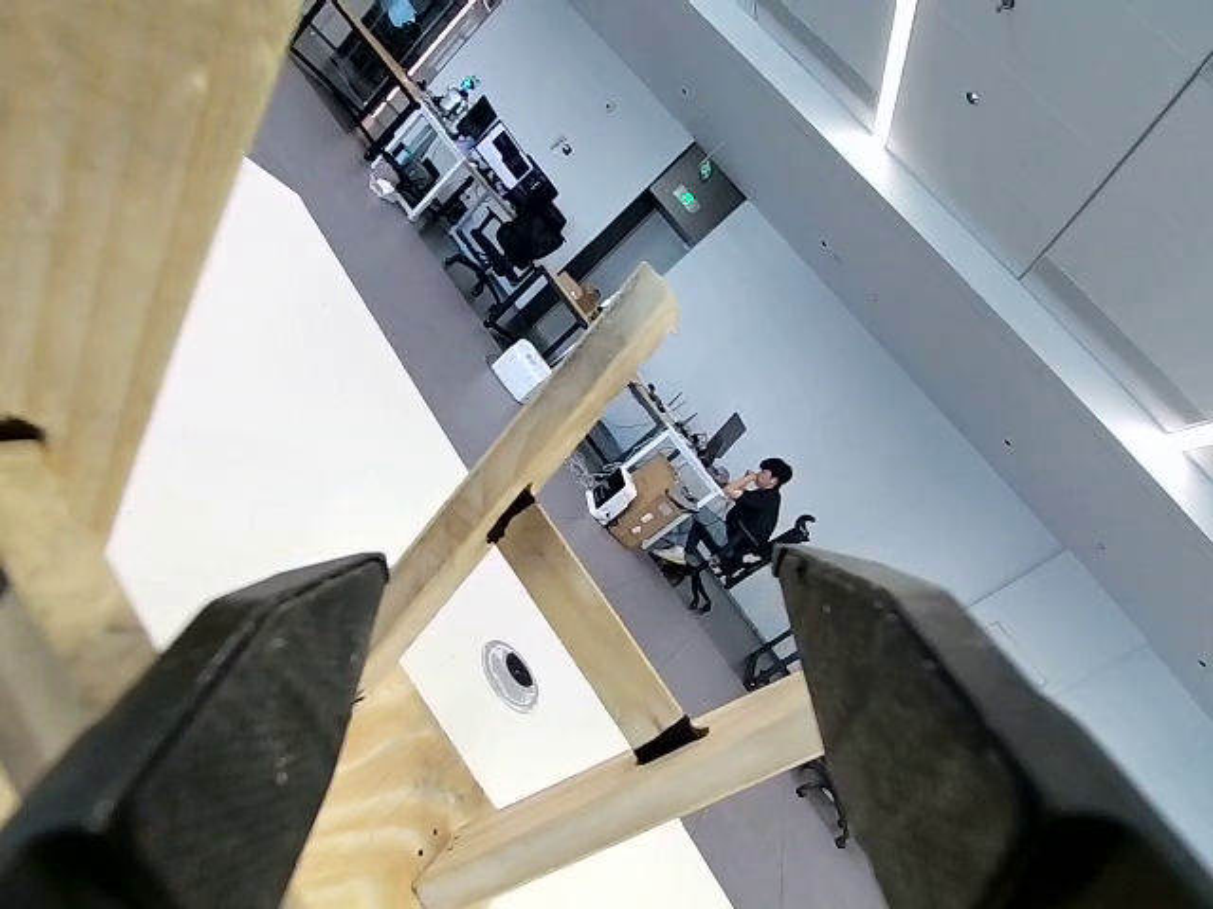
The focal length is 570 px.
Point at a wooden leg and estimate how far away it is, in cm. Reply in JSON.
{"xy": [558, 417], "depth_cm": 19.8}
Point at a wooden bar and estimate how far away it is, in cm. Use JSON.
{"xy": [764, 733], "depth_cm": 18.7}
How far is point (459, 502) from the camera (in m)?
0.21
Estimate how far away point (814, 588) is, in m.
0.09
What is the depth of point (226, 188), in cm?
8.5
